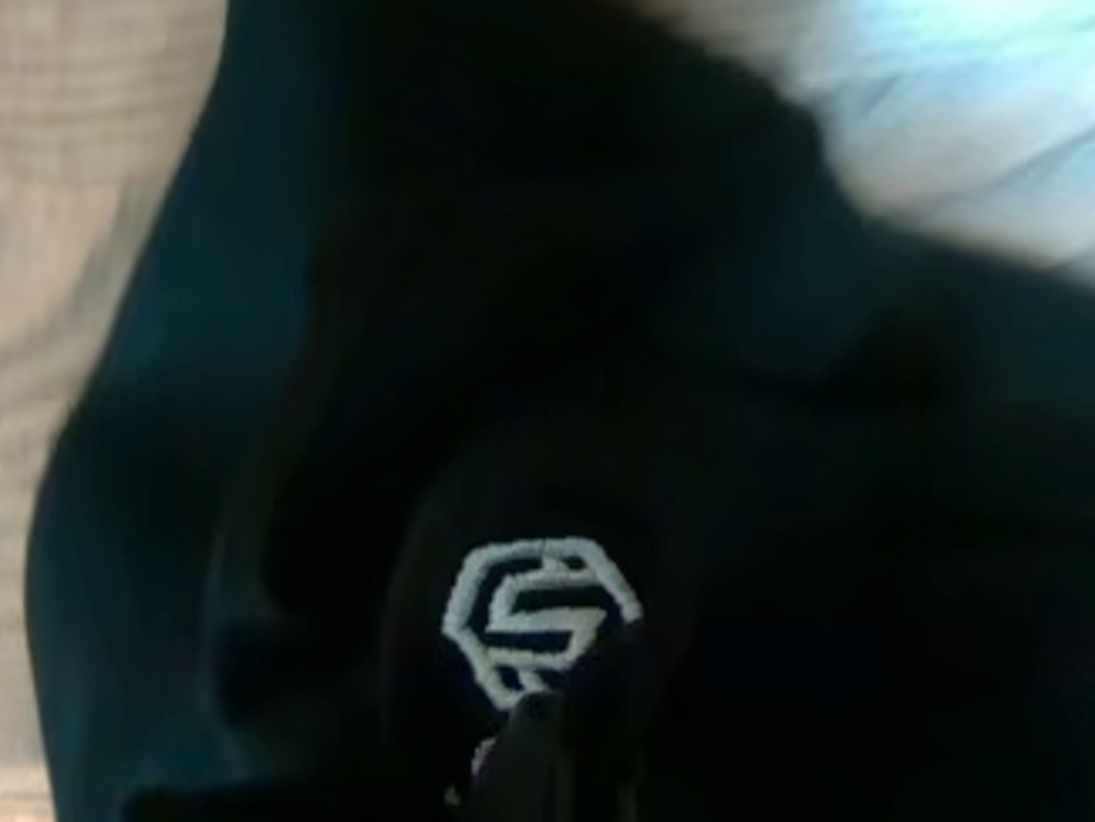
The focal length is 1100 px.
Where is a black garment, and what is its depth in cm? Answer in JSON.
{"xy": [810, 412], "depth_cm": 15.7}
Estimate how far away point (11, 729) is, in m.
0.23
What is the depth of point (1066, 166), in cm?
15.6
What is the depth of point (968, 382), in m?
0.17
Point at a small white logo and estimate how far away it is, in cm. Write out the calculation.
Location: (540, 591)
Opposite edges: (465, 652), (604, 557)
Size in pixels = sqrt((604 - 465)^2 + (652 - 557)^2) = 168 px
True size ≈ 1.8 cm
Distance = focal length * true size / size in pixels = 1100 * 1.8 / 168 = 11.8 cm
